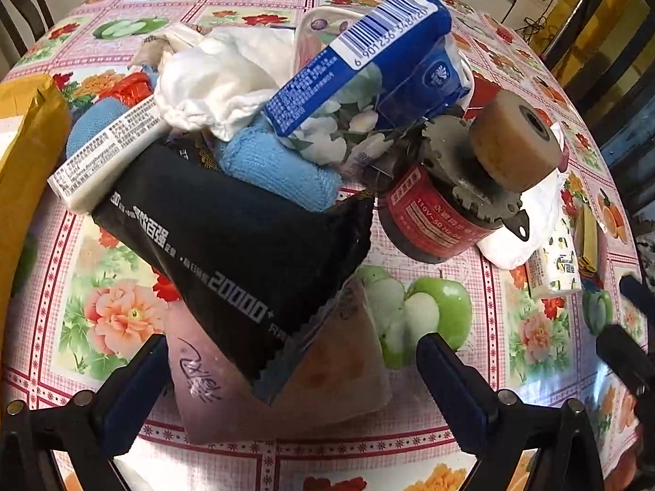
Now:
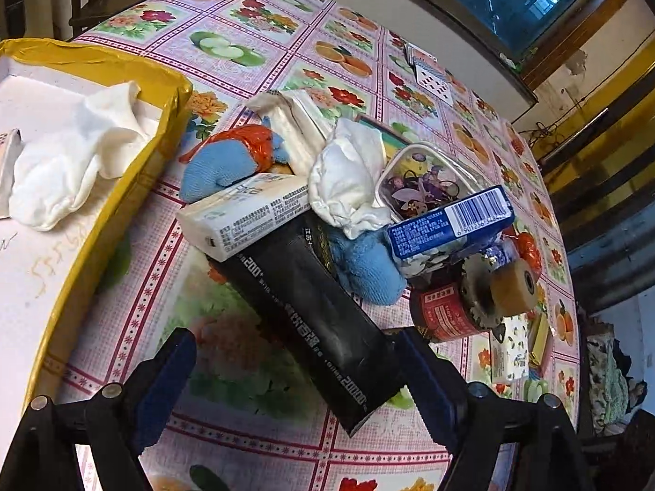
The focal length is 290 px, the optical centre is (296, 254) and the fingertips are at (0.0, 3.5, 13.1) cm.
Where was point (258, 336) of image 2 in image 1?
[157, 297]
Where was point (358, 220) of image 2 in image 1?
[225, 112]
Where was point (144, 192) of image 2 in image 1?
[40, 184]
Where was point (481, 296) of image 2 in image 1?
[467, 170]
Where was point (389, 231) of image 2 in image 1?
[265, 108]
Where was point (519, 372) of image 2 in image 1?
[567, 280]
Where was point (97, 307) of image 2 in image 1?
[17, 305]
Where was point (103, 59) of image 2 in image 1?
out of view
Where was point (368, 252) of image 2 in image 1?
[245, 146]
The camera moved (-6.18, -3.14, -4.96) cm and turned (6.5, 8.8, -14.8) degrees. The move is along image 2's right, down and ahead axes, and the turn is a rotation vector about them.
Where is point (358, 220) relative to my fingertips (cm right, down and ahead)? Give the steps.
Same point in image 1: (225, 112)
Lens distortion: significant, but it mostly cancels in the depth
Corrected for the turn = (225, 112) rotated by (-6.5, -8.8, 14.8) degrees = (216, 127)
Parallax in x = 216 - 358 = -142 px
Pixels from centre = 216 - 296 = -80 px
Depth = (focal length * move right - pixels from centre * move ahead) / parallax = (290 * (-6.18) - (-80) * (-4.96)) / (-142) = (-1792.2 - 396.8) / (-142) = -2189 / (-142) = 15.4 cm
Right of the camera = (x - centre x) * depth / focal length = (358 - 296) * 15.4 / 290 = 3.3 cm
Down from the camera = (y - centre y) * depth / focal length = (220 - 254) * 15.4 / 290 = -1.8 cm
Offset = (right, down, depth) - fingertips = (3.3, -1.8, 15.4) - (0.0, 3.5, 13.1) = (3.3, -5.3, 2.3) cm
Would closing now pinch that exact spot? no
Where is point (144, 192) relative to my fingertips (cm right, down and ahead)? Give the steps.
Same point in image 1: (40, 184)
Lens distortion: too large to triangulate
Estimated depth: about 13.9 cm
Right of the camera: about -8.2 cm
Down from the camera: about -3.3 cm
Offset = (right, down, depth) - fingertips = (-8.2, -3.3, 13.9) - (0.0, 3.5, 13.1) = (-8.2, -6.8, 0.8) cm
Would closing now pinch that exact spot? no
